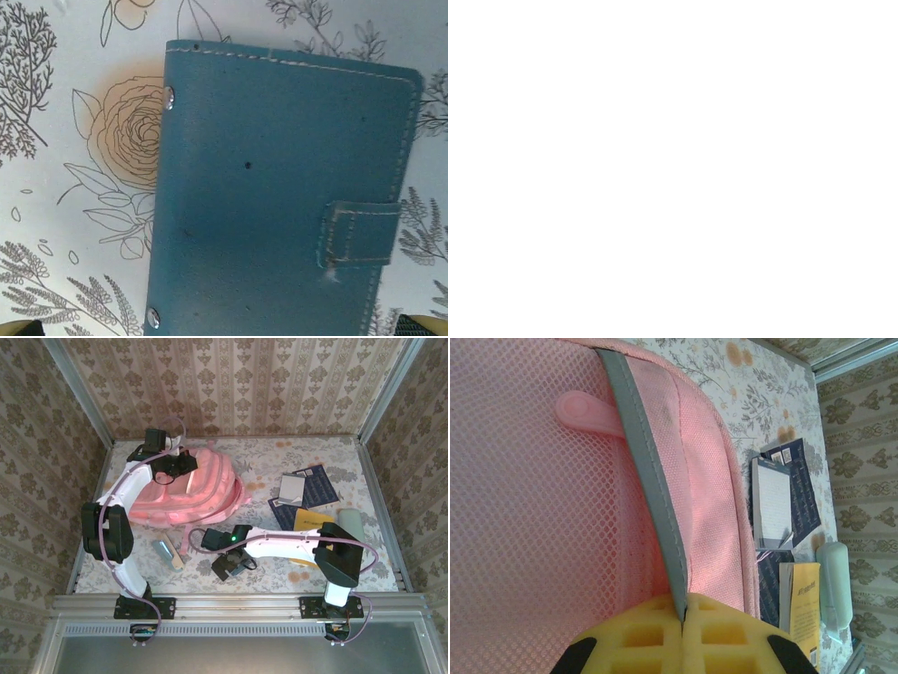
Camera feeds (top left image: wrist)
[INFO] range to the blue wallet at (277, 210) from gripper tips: 1.6 in
